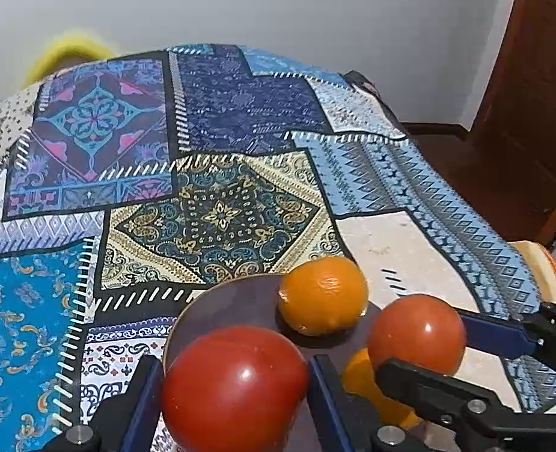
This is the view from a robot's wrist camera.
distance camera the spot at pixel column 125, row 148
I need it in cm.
40.3 centimetres
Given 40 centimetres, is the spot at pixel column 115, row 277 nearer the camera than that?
yes
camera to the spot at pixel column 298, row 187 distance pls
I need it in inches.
16.2 inches
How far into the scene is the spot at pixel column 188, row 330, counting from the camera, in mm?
244 millimetres
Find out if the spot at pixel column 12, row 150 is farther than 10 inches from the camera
yes
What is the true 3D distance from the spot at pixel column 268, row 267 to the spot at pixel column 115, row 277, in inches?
5.3 inches
